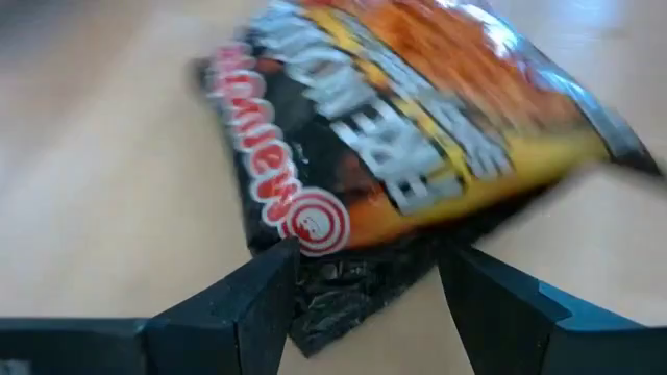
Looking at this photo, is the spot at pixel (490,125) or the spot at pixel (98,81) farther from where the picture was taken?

the spot at pixel (98,81)

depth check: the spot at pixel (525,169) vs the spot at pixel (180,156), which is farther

the spot at pixel (180,156)

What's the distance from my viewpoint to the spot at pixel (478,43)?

approximately 4.3 inches

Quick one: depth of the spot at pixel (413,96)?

approximately 4.0 inches

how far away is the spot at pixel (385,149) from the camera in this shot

approximately 3.9 inches

